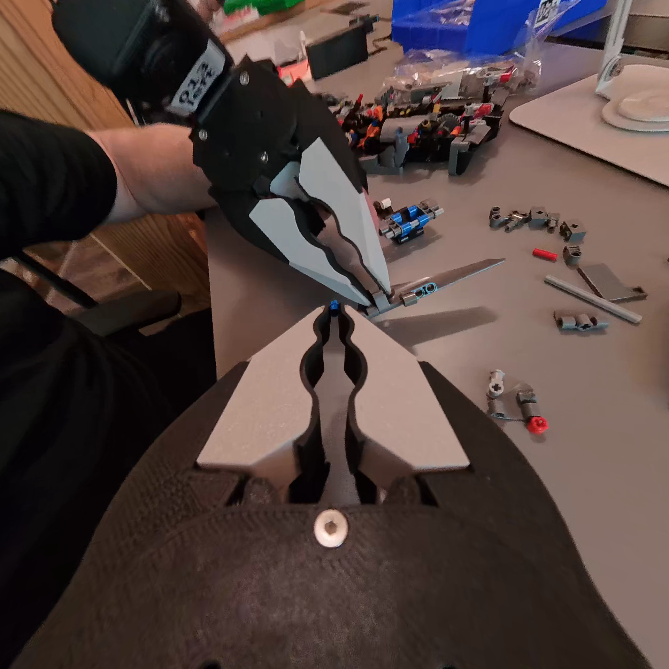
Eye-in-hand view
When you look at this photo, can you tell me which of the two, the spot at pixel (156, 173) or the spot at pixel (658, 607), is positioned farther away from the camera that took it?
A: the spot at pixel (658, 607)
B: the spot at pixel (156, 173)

B

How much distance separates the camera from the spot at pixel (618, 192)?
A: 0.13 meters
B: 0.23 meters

B

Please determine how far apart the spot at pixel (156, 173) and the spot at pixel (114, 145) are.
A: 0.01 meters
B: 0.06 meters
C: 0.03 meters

B

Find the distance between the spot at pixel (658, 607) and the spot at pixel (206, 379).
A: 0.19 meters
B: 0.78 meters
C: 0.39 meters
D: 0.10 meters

C

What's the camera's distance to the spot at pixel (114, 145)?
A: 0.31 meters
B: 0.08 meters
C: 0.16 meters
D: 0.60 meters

A

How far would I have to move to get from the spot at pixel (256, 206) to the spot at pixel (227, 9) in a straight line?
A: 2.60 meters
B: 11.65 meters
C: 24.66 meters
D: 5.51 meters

A

